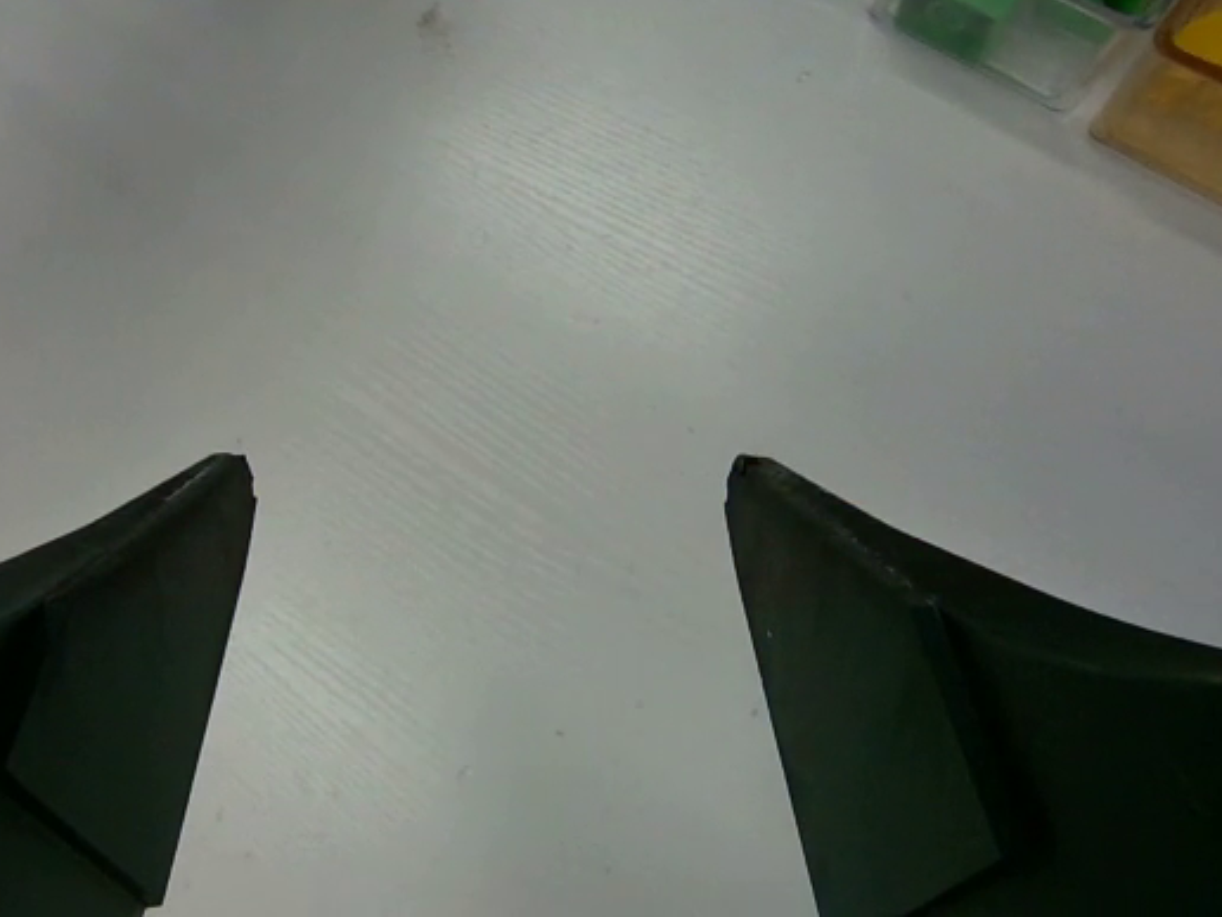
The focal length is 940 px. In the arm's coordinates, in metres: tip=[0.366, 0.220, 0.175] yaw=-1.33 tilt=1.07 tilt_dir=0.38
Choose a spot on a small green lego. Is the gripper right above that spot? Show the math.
Small green lego: pixel (957, 3)
Going straight down, the gripper lands at: (620, 506)
Offset right in the image ≈ 0.112 m
Offset up in the image ≈ 0.150 m
Image right, in the arm's axes = (cos(yaw), sin(yaw)) = (cos(-1.33), sin(-1.33)) = (0.238, -0.971)
Image up, in the arm's axes = (-sin(yaw), cos(yaw)) = (0.971, 0.238)
Move = offset right × image right + offset up × image up = 0.112 × (0.238, -0.971) + 0.150 × (0.971, 0.238) = (0.172, -0.073) m
Target = tip + move = (0.366, 0.220) + (0.172, -0.073) = (0.538, 0.147) m
Distance to move = √(0.172² + (-0.073)²) = 0.187 m
Lined up (within 0.02 m)? 0.187 ≥ 0.02, so no
